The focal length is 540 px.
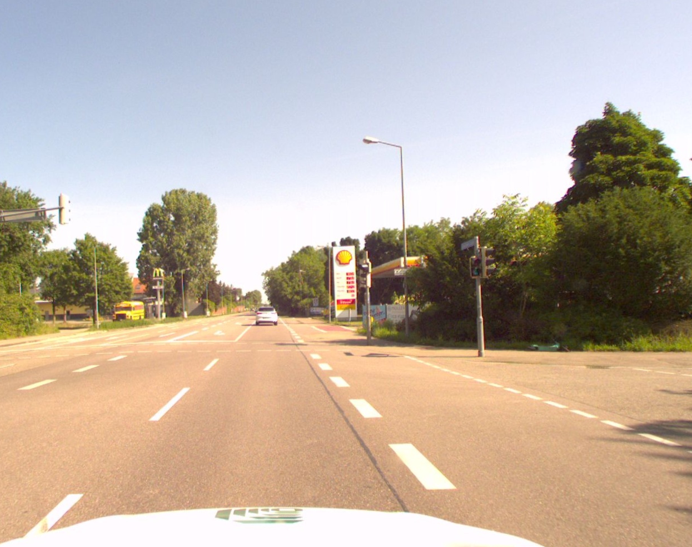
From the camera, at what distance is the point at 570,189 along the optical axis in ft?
84.7

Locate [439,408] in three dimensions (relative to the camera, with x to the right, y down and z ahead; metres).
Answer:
(1.25, 1.92, 7.97)

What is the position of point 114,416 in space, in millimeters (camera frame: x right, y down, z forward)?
(-3305, 2004, 7115)

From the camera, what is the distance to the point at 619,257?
19.0m

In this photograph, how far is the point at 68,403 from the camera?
7992 millimetres

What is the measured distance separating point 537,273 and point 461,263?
2.64 m

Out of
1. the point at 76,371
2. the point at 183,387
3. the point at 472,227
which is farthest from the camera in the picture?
the point at 472,227

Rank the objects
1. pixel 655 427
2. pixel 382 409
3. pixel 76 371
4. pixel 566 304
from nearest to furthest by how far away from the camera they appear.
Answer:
pixel 655 427 < pixel 382 409 < pixel 76 371 < pixel 566 304

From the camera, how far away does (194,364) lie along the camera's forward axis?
14.1m

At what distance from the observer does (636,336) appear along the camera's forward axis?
721 inches

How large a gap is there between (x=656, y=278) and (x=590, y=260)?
6.16 feet

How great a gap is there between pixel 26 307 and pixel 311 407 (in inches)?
1492

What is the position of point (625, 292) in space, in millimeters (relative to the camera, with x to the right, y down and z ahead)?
(8610, 666, 19088)

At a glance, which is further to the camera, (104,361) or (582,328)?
(582,328)

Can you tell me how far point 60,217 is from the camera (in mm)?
20232

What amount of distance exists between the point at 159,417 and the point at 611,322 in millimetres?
15890

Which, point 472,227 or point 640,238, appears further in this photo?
point 472,227

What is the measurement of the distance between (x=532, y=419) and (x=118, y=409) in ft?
18.9

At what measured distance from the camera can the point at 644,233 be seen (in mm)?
18633

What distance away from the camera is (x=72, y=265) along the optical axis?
54.2m

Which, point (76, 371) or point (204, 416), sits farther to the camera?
point (76, 371)

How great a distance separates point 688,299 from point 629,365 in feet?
19.8

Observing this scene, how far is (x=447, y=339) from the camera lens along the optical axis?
22.2 m
